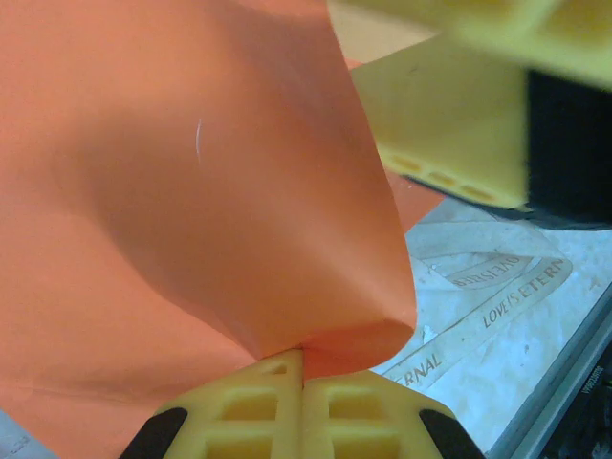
Estimate the distance between the camera and the point at <496, 101>.
Answer: 10.4 cm.
Is the point at <433, 333> farther from the camera than the point at <128, 403>?
Answer: Yep.
quick q: the point at <50, 323> under 30 cm from the cam?
Answer: Yep.
Is the gap between the camera and the point at <109, 216> smaller than 8 cm?
Answer: Nope.
Depth to the point at <80, 72>, please.
Answer: 15.1 cm.
